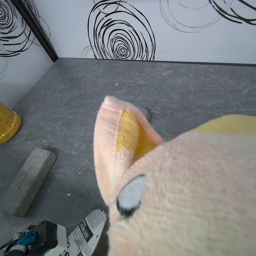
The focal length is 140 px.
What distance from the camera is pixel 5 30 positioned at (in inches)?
24.19

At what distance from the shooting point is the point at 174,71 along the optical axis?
0.51m

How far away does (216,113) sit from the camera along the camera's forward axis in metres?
0.39

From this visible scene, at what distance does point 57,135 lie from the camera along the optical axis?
487 millimetres

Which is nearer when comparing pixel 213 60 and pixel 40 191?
pixel 40 191

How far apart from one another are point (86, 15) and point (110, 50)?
15.0 centimetres

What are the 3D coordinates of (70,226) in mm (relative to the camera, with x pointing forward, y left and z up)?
(329, 132, -211)

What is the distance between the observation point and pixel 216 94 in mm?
420

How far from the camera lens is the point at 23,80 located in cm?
70.7

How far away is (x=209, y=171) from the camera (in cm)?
5.2

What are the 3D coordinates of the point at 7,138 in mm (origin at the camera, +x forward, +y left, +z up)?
(518, 434, -34)

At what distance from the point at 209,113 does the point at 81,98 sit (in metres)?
0.44

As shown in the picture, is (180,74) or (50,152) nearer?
(50,152)

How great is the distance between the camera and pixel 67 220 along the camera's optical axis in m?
0.34

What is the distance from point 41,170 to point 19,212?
0.326 feet

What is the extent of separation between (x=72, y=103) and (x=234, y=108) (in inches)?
21.07

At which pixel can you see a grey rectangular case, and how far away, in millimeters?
[30,181], 377 millimeters

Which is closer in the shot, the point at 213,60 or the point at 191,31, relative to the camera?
the point at 191,31
